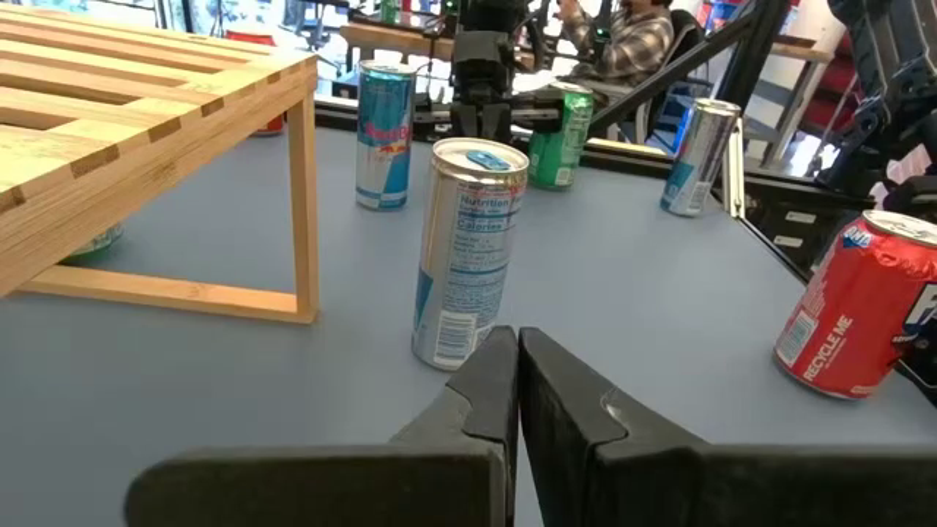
Input: How far is it, along the gripper's heading, from the fingertips to the slim silver-blue can in inches? Round it.
Output: In the gripper's forward direction, the gap from the tips to the slim silver-blue can measures 6 in.
Input: What direction, left or right, puts the gripper in line with the slim silver-blue can?
Output: Relative to my fingers, the slim silver-blue can is on my left.
